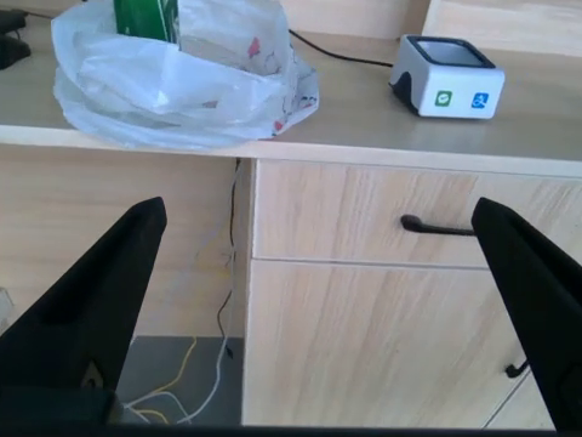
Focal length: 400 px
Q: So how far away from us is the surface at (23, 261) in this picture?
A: About 105.6 cm
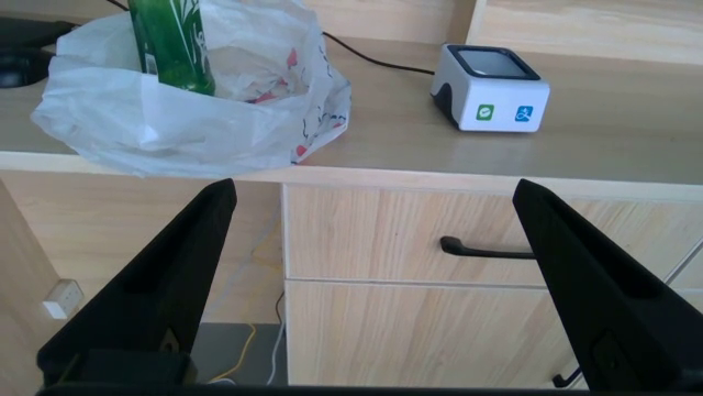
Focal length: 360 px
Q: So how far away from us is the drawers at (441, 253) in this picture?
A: About 38.2 cm
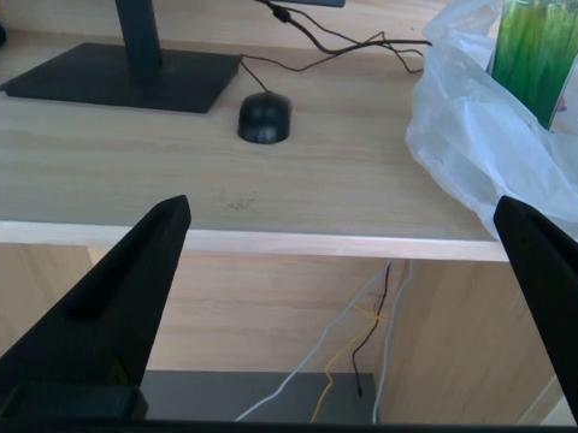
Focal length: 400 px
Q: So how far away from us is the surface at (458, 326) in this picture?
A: About 61.2 cm
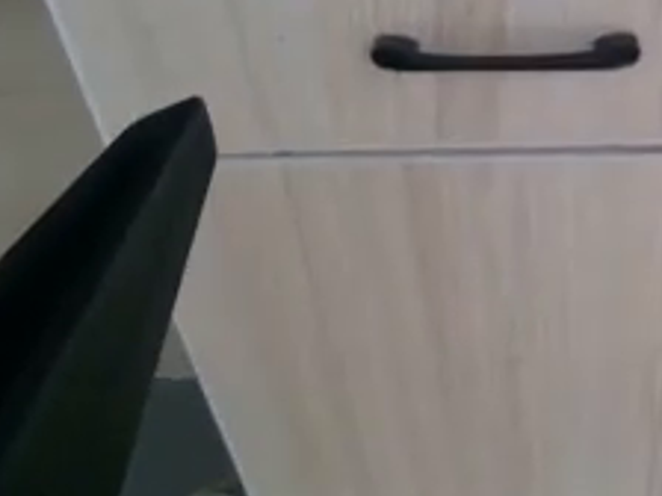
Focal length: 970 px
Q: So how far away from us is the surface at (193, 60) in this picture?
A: About 50.1 cm
